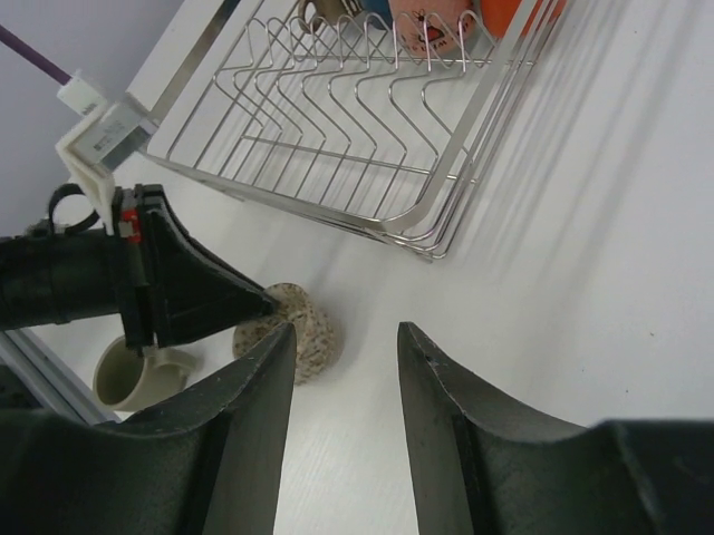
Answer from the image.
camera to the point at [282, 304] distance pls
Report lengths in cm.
33 centimetres
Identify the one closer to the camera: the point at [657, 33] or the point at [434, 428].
The point at [434, 428]
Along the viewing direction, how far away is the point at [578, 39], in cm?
35 centimetres
